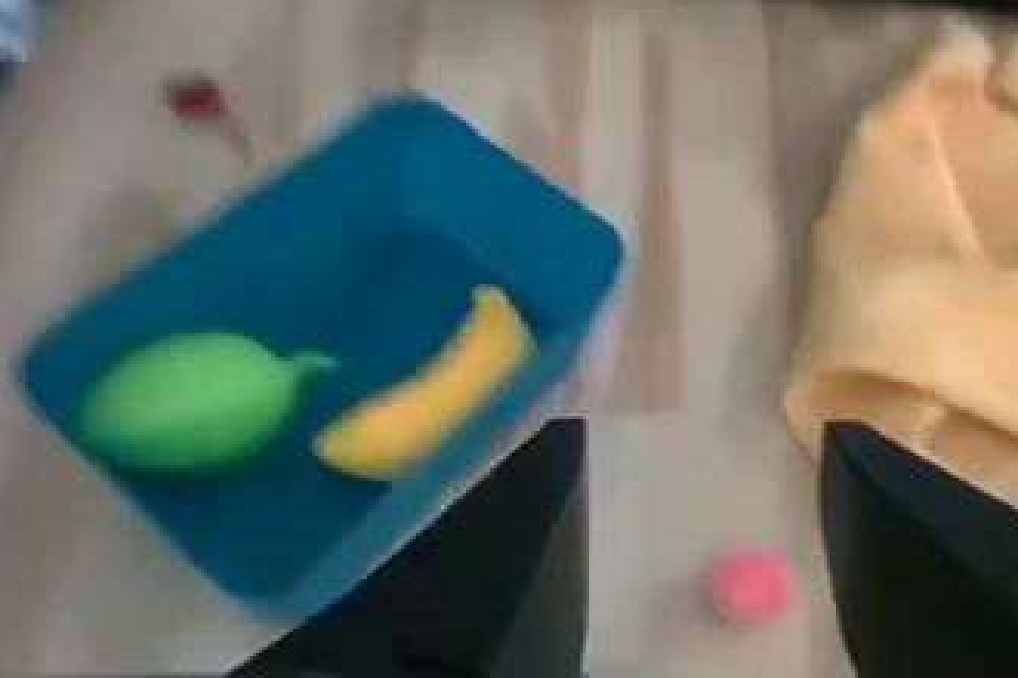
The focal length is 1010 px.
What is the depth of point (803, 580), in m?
0.383
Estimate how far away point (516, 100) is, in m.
0.505
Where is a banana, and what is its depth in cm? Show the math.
Location: (396, 429)
Opposite edges: (346, 469), (516, 312)
Span in the image = √((516 − 346)² + (469 − 312)²) = 231 px
True span ≈ 8.7 cm
Distance from the camera = focal length × true span ÷ span in the image = 1010 × 8.7 ÷ 231 = 38.0 cm
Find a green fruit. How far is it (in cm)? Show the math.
Location: (189, 405)
Opposite edges: (205, 334), (205, 469)
Span in the image = 469 − 334 = 135 px
True span ≈ 4.8 cm
Distance from the camera = focal length × true span ÷ span in the image = 1010 × 4.8 ÷ 135 = 35.9 cm
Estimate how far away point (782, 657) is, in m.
0.366
